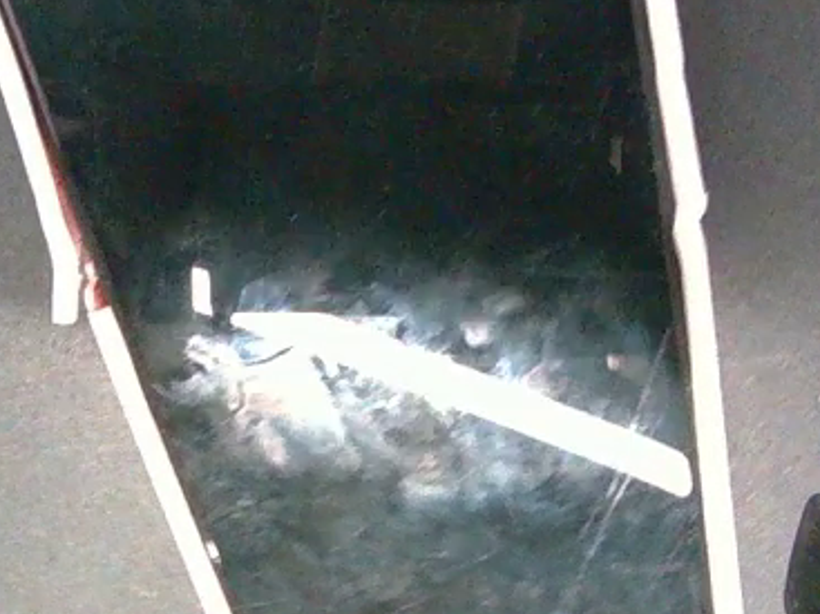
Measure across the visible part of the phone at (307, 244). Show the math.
Physical span ≈ 8.2 cm
Endpoints: (53, 282), (703, 187)
Span in pixels = √((703 − 53)² + (282 − 187)²) = 657 px
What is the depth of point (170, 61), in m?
0.101
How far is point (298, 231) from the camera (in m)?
0.108
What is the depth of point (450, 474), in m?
0.120
